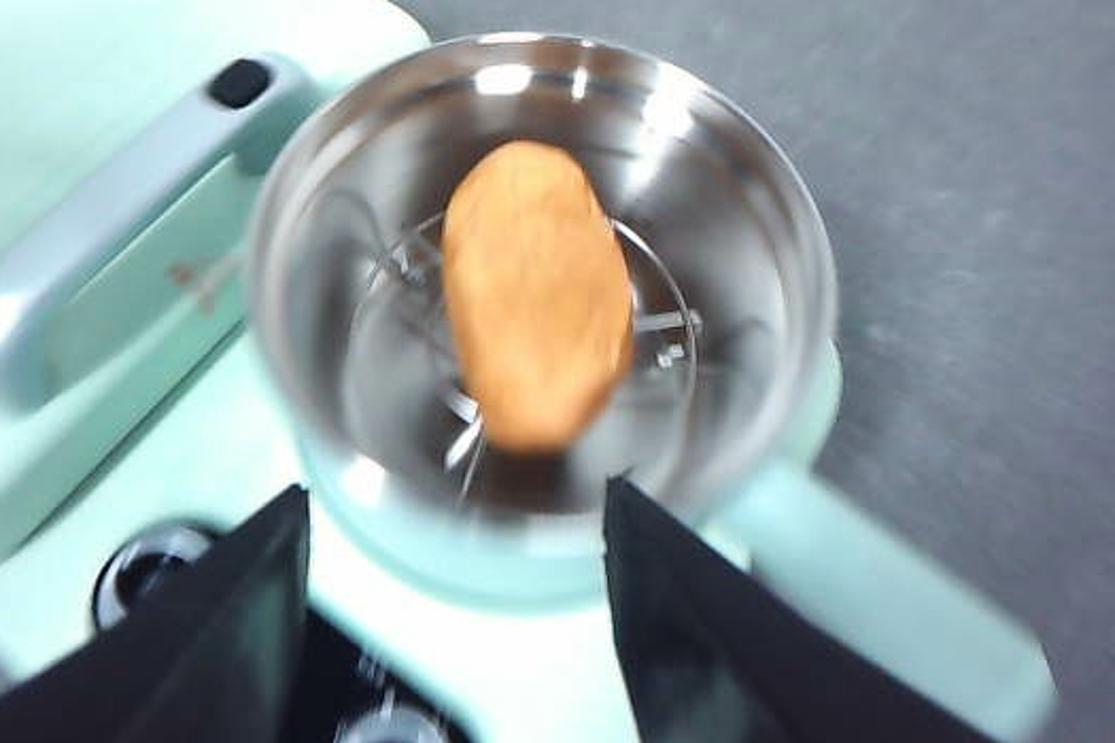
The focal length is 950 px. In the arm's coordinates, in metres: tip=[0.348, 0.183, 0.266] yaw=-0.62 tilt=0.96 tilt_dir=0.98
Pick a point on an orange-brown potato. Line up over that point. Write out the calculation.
Orange-brown potato: at (538, 294)
Spot straight below the gripper: (473, 740)
Gap right in the picture: about 0.019 m
Gap up in the picture: about 0.092 m
Picture right, in the arm's axes = (cos(yaw), sin(yaw)) = (cos(-0.62), sin(-0.62)) = (0.814, -0.581)
Picture up, in the arm's axes = (-sin(yaw), cos(yaw)) = (0.581, 0.814)
Move = gap right * picture right + gap up * picture up = 0.019 * (0.814, -0.581) + 0.092 * (0.581, 0.814) = (0.069, 0.064) m
Target = tip + move = (0.348, 0.183) + (0.069, 0.064) = (0.417, 0.247) m
Length of the move = sqrt(0.069^2 + 0.064^2) = 0.094 m
Lined up before moving (within 0.02 m)? 0.094 >= 0.02, so no
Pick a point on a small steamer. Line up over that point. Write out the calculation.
Small steamer: at (733, 245)
Spot straight below the gripper: (473, 740)
Gap right in the picture: about 0.075 m
Gap up in the picture: about 0.115 m
Picture right, in the arm's axes = (cos(yaw), sin(yaw)) = (cos(-0.62), sin(-0.62)) = (0.814, -0.581)
Picture up, in the arm's axes = (-sin(yaw), cos(yaw)) = (0.581, 0.814)
Move = gap right * picture right + gap up * picture up = 0.075 * (0.814, -0.581) + 0.115 * (0.581, 0.814) = (0.128, 0.050) m
Target = tip + move = (0.348, 0.183) + (0.128, 0.050) = (0.476, 0.233) m
Length of the move = sqrt(0.128^2 + 0.050^2) = 0.137 m
Lined up before moving (within 0.02 m)? 0.137 >= 0.02, so no
